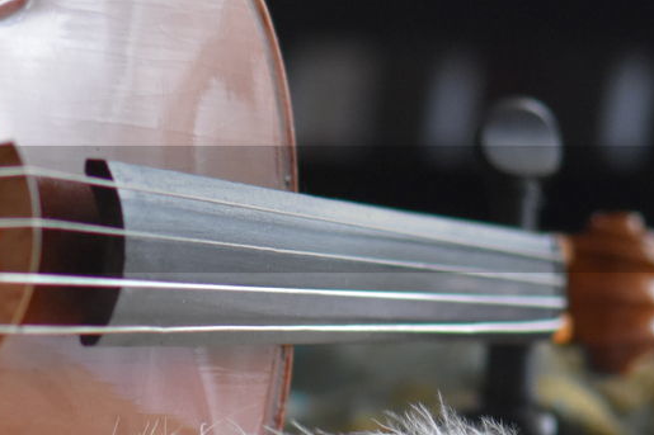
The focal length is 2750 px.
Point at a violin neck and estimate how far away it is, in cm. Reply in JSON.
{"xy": [316, 268], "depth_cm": 73.3}
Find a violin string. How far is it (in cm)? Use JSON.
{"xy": [189, 284], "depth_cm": 69.5}
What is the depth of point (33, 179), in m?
0.660
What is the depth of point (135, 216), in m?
0.675
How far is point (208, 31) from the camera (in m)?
0.755
